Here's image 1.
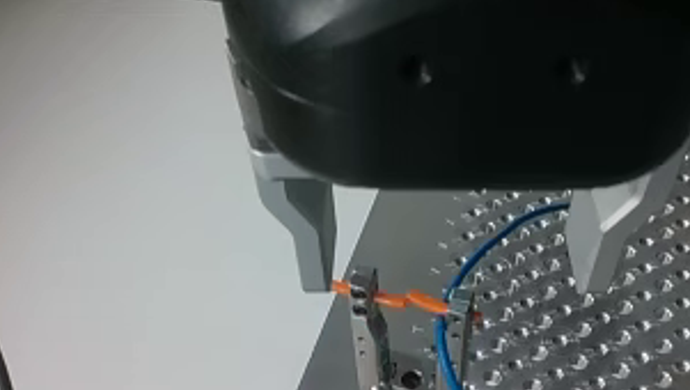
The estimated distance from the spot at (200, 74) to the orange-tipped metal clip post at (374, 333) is 155.7 centimeters.
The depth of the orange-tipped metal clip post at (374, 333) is 18.6 centimeters.
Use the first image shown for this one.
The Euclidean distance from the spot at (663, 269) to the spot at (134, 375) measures 92.1 centimeters.
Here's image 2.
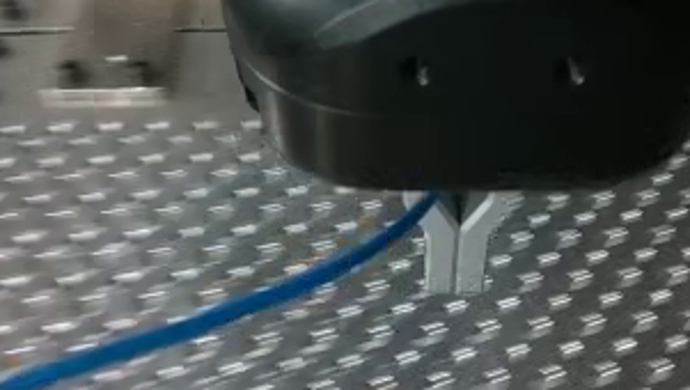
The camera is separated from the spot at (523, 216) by 28.4 centimeters.
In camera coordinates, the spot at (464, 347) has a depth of 24.3 centimeters.
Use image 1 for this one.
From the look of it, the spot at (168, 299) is 119.6 centimeters from the camera.
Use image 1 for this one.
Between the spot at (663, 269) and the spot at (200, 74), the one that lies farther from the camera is the spot at (200, 74).
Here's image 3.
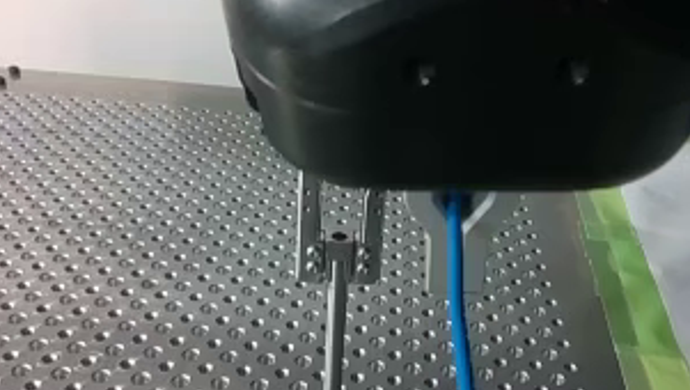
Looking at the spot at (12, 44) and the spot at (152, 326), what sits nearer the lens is the spot at (152, 326).
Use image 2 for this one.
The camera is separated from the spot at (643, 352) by 24.2 centimeters.
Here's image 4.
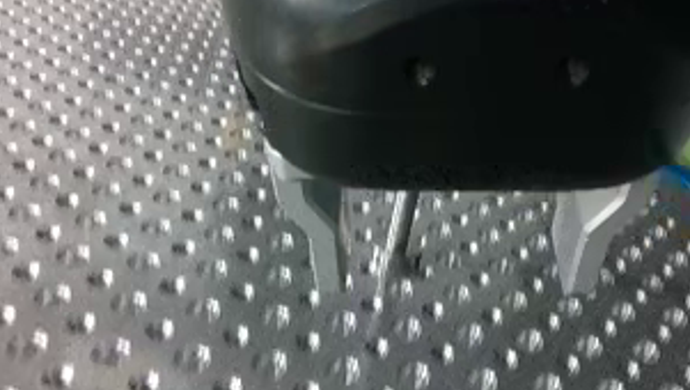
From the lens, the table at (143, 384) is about 17.5 centimeters away.
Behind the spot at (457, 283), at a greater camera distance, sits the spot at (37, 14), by 16.2 centimeters.
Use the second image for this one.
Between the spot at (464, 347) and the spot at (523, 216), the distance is 6.9 centimeters.
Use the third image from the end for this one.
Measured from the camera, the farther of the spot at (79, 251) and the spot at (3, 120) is the spot at (3, 120).
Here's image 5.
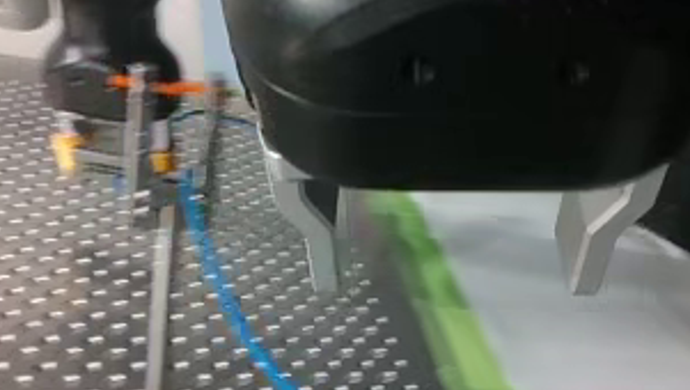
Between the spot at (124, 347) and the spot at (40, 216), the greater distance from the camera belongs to the spot at (40, 216).
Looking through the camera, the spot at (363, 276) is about 46.8 centimeters away.
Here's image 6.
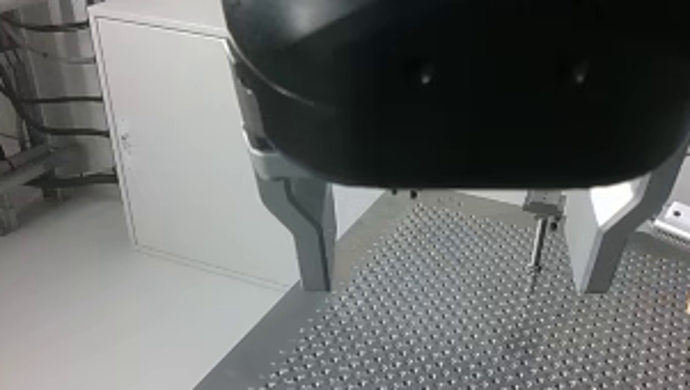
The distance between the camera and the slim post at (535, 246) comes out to 85.4 centimeters.
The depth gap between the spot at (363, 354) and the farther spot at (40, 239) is 148.5 centimeters.
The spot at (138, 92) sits 185.7 centimeters from the camera.
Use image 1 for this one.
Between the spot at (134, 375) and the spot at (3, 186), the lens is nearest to the spot at (134, 375).
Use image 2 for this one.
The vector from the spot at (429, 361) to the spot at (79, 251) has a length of 13.8 centimeters.
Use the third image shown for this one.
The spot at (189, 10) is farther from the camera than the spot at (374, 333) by 75.0 centimeters.
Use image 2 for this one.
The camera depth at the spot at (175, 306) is 25.5 centimeters.
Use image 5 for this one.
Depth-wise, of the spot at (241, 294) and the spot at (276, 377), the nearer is the spot at (276, 377).
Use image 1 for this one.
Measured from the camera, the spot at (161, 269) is 125.2 centimeters away.
